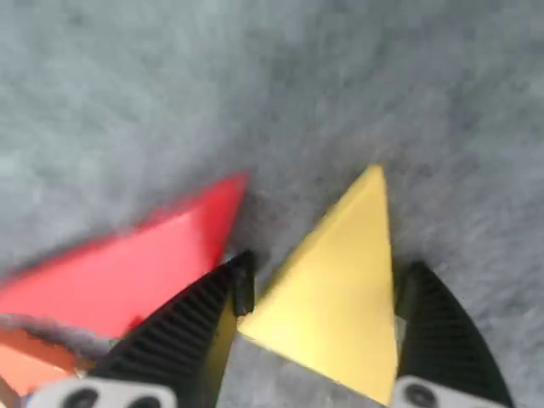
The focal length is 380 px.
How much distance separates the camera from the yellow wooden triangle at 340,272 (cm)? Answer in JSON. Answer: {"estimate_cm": 10.9}
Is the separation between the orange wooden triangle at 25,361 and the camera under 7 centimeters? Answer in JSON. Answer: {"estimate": false}
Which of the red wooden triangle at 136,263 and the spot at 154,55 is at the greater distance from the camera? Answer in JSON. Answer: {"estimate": "red wooden triangle at 136,263"}
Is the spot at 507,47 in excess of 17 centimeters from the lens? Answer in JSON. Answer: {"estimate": false}
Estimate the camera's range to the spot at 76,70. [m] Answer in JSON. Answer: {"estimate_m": 0.091}
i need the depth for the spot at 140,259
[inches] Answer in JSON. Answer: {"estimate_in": 4.6}
